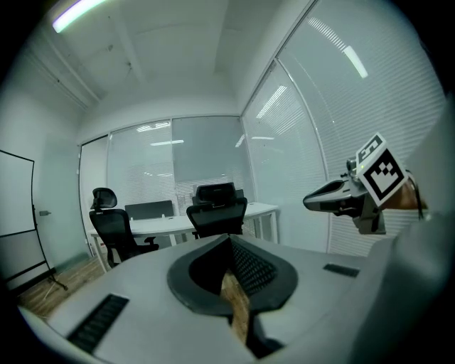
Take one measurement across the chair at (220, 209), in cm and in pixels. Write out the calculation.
True span ≈ 51.5 cm
Endpoints: (186, 212), (246, 207)
Span in the image = √((246 - 186)² + (212 - 207)²) = 60 px
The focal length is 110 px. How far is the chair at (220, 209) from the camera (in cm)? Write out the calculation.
Depth = focal length · true span / span in the image = 110 · 51.5 / 60 = 94.4 cm
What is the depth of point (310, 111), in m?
0.67
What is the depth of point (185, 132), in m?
1.65
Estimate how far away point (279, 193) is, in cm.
123.2
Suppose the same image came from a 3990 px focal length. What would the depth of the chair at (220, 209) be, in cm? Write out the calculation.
Depth = focal length · true span / span in the image = 3990 · 51.5 / 60 = 3424.8 cm
